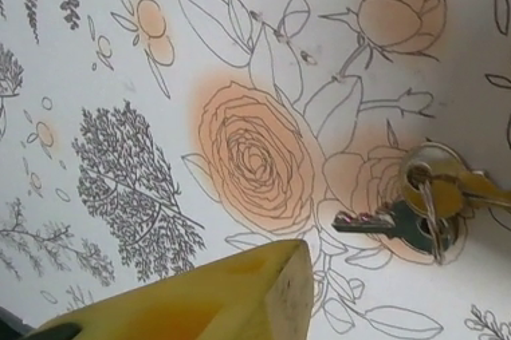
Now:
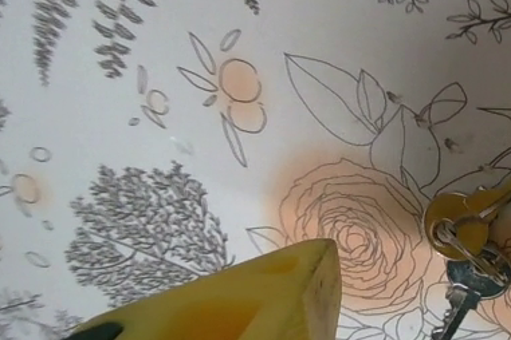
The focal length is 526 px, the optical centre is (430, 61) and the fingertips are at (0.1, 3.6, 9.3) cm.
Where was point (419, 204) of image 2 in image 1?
[294, 120]
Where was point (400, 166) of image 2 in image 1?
[273, 84]
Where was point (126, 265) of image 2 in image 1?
[114, 196]
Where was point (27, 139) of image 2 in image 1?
[37, 91]
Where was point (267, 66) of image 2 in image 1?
[165, 1]
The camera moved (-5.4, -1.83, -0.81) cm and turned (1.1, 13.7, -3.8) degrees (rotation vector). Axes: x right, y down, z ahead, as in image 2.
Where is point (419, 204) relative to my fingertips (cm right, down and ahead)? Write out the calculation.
Match in image 1: (294, 120)
Lens distortion: small
Corrected for the turn = (294, 120) rotated by (-1.1, -13.7, 3.8) degrees = (143, 122)
Parallax in x = 143 − 419 = -276 px
Pixels from centre = 143 − 430 = -287 px
Depth = (focal length × move right − pixels from centre × move ahead) / parallax = (526 × (-5.4) − (-287) × (-0.81)) / (-276) = (-2840.4 − 232.47) / (-276) = -3072.87 / (-276) = 11.1 cm
Right of the camera = (x − centre x) × depth / focal length = (419 − 430) × 11.1 / 526 = -0.2 cm
Down from the camera = (y − centre y) × depth / focal length = (204 − 61) × 11.1 / 526 = 3.0 cm
Offset = (right, down, depth) − fingertips = (-0.2, 3.0, 11.1) − (0.1, 3.6, 9.3) = (-0.3, -0.6, 1.8) cm
Would closing now pinch that exact spot? no
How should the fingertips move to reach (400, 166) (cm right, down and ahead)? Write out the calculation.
Match in image 1: (273, 84)
Lens distortion: small
Corrected for the turn = (273, 84) rotated by (-1.1, -13.7, 3.8) degrees = (121, 81)
Parallax in x = 121 − 400 = -279 px
Pixels from centre = 121 − 430 = -309 px
Depth = (focal length × move right − pixels from centre × move ahead) / parallax = (526 × (-5.4) − (-309) × (-0.81)) / (-279) = (-2840.4 − 250.29) / (-279) = -3090.69 / (-279) = 11.1 cm
Right of the camera = (x − centre x) × depth / focal length = (400 − 430) × 11.1 / 526 = -0.6 cm
Down from the camera = (y − centre y) × depth / focal length = (166 − 61) × 11.1 / 526 = 2.2 cm
Offset = (right, down, depth) − fingertips = (-0.6, 2.2, 11.1) − (0.1, 3.6, 9.3) = (-0.7, -1.4, 1.8) cm
Would closing now pinch that exact spot? no
